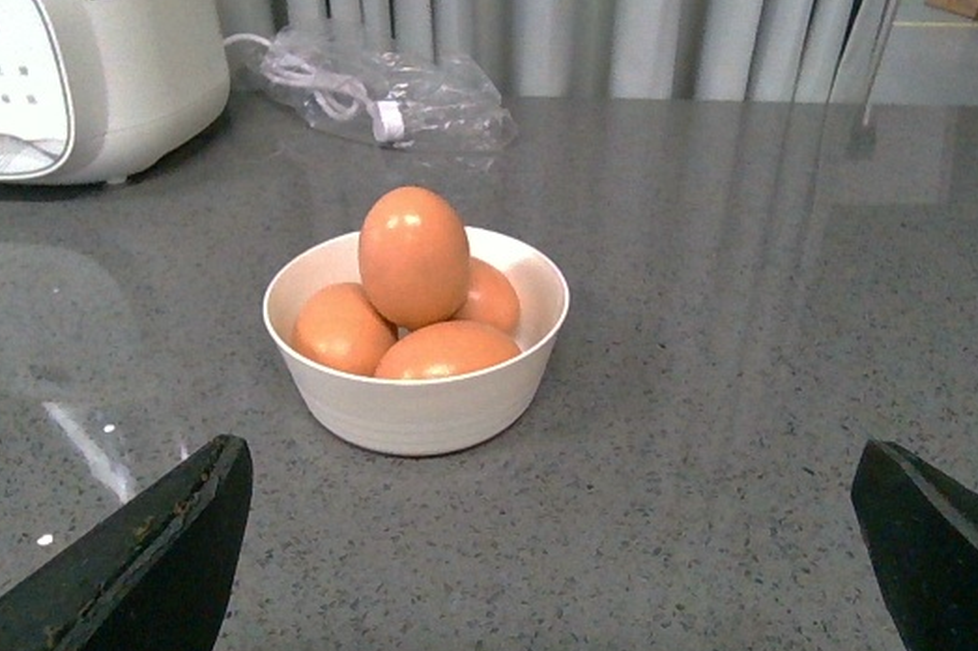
The round white bowl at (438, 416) lies to the gripper's left.
Moving straight along its axis, the tool tip reaches the level of the round white bowl after 12.8 cm.
